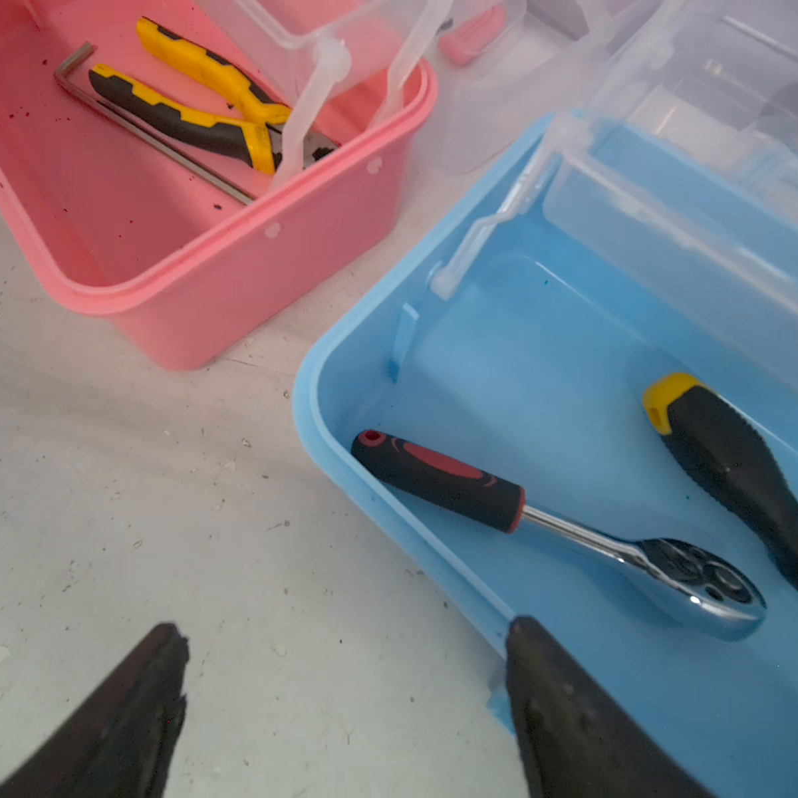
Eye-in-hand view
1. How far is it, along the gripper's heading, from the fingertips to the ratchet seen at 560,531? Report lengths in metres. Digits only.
0.071
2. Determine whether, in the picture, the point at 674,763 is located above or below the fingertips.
below
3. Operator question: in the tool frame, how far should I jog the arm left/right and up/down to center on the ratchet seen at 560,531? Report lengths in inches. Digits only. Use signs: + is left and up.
[-3.3, -1.4]
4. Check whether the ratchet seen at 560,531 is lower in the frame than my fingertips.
no
